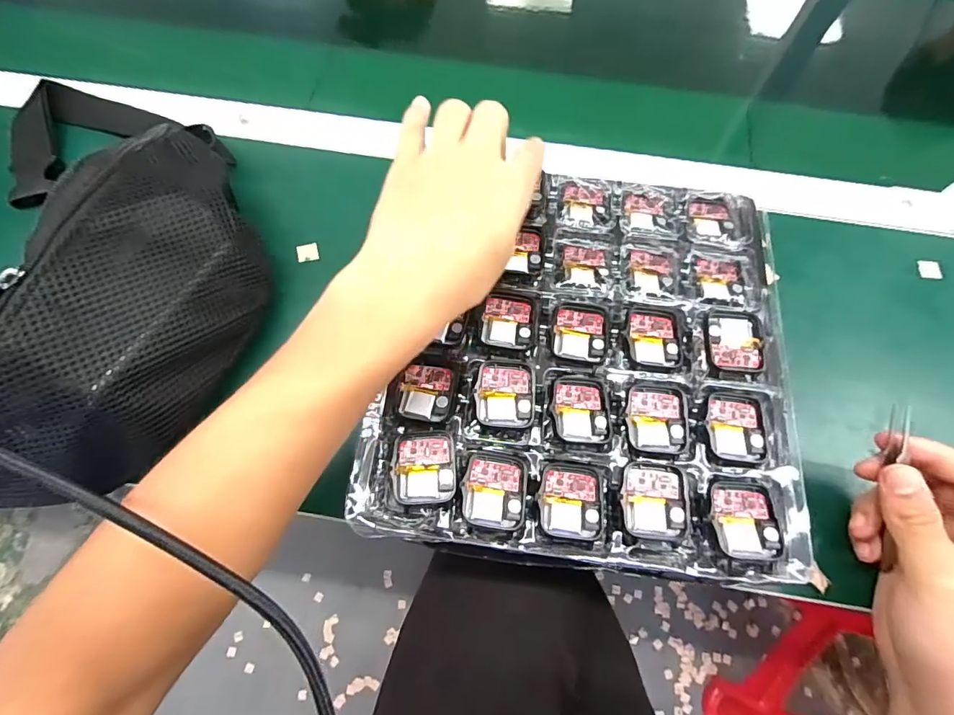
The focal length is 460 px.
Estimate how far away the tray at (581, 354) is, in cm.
31.5
